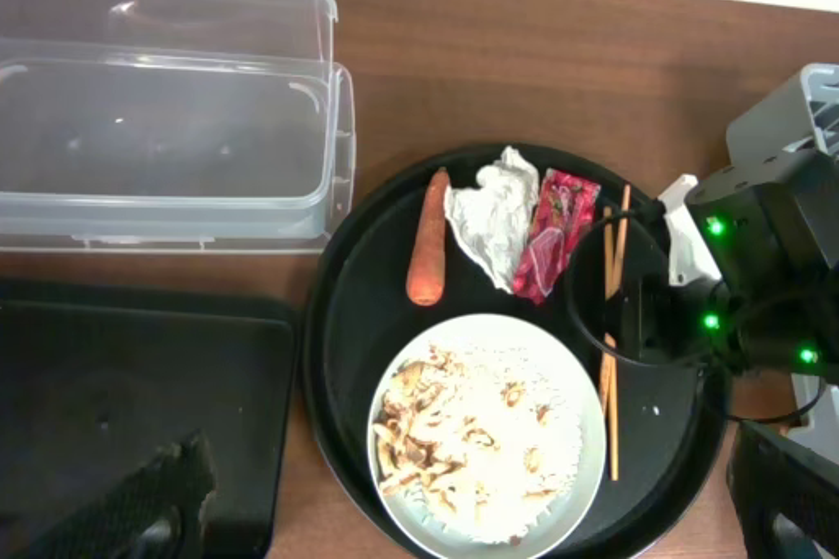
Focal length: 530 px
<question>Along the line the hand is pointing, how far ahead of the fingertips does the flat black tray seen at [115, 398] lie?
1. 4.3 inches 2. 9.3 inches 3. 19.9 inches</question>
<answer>2</answer>
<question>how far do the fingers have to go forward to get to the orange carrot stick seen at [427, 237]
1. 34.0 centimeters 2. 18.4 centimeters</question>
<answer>1</answer>
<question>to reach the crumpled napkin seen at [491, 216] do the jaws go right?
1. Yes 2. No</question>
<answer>1</answer>
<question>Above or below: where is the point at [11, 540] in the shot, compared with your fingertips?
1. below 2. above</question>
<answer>1</answer>
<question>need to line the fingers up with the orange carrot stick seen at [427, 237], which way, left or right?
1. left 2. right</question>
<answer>1</answer>
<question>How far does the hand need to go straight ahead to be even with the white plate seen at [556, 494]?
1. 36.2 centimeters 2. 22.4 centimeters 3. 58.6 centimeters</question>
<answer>2</answer>
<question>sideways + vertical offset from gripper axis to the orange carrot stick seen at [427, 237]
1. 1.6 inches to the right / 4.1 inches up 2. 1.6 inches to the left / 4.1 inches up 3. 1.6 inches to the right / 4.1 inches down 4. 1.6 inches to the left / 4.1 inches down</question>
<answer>4</answer>
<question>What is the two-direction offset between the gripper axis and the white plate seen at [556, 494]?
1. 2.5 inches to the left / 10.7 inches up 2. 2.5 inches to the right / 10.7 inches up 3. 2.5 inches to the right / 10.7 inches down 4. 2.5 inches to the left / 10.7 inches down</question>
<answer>3</answer>
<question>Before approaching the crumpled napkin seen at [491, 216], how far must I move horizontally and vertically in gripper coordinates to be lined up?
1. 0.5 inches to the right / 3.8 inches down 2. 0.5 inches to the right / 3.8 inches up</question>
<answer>1</answer>
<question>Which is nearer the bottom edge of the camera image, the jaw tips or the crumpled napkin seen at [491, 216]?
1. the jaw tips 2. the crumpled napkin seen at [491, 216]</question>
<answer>1</answer>
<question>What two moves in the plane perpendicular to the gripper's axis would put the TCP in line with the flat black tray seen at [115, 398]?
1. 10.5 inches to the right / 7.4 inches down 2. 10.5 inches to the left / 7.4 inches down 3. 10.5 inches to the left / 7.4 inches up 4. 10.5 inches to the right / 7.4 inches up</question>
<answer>2</answer>
